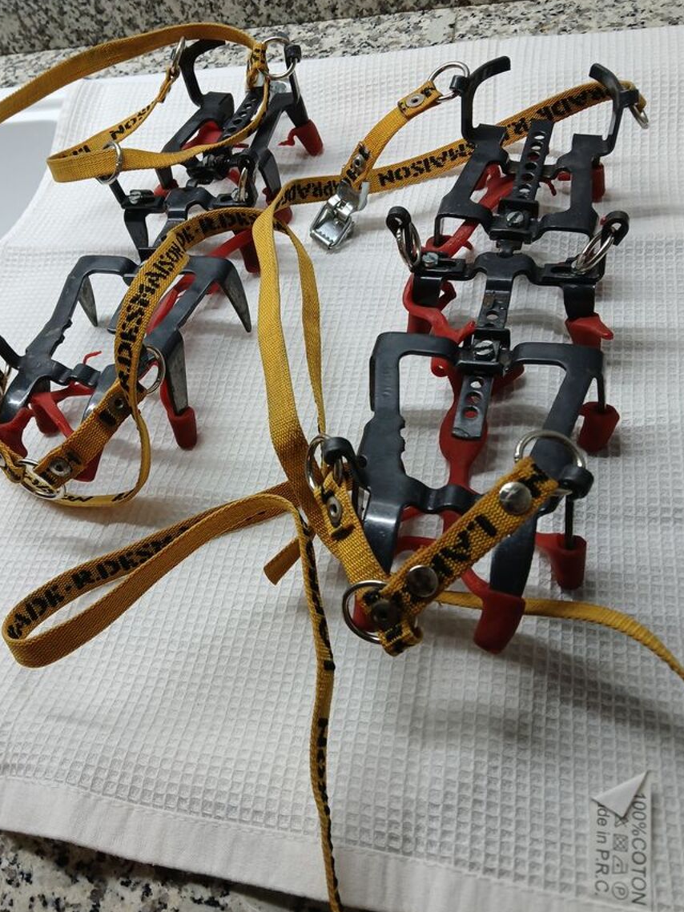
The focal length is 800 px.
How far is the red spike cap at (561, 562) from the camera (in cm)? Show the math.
Endpoints: (562, 532), (562, 591)
True size ≈ 2.2 cm
Apparent size = 591 − 532 = 59 px
Distance from the camera = focal length × true size ÷ apparent size = 800 × 2.2 ÷ 59 = 29.8 cm
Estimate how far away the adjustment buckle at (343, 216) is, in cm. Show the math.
Endpoints: (366, 181), (324, 249)
True size ≈ 4.5 cm
Apparent size = √((366 − 324)² + (249 − 181)²) = 80 px
Distance from the camera = focal length × true size ÷ apparent size = 800 × 4.5 ÷ 80 = 45.0 cm
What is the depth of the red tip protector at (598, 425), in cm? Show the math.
Endpoints: (596, 401), (596, 455)
True size ≈ 2.3 cm
Apparent size = 455 − 401 = 54 px
Distance from the camera = focal length × true size ÷ apparent size = 800 × 2.3 ÷ 54 = 34.1 cm
